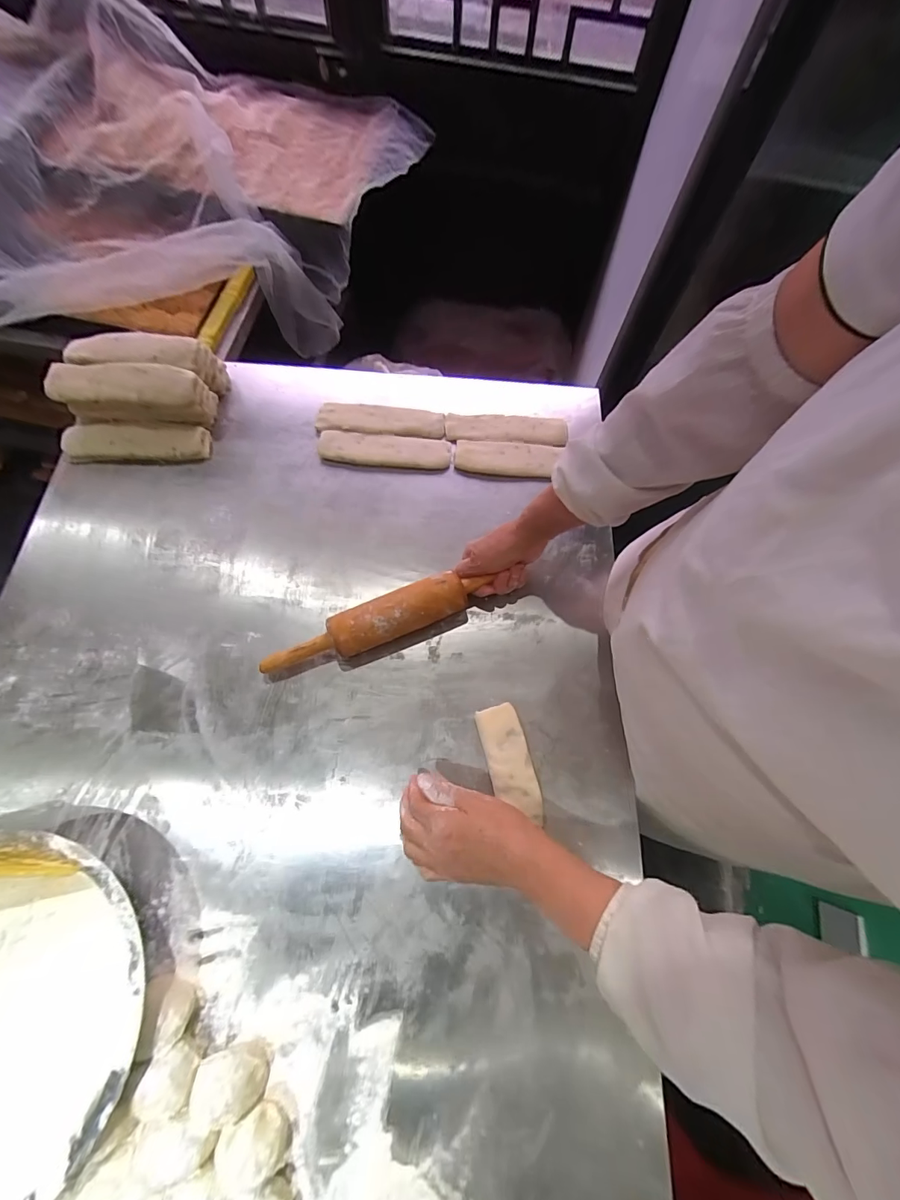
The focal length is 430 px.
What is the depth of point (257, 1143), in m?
0.35
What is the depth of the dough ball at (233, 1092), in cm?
38.5
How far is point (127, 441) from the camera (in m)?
0.61
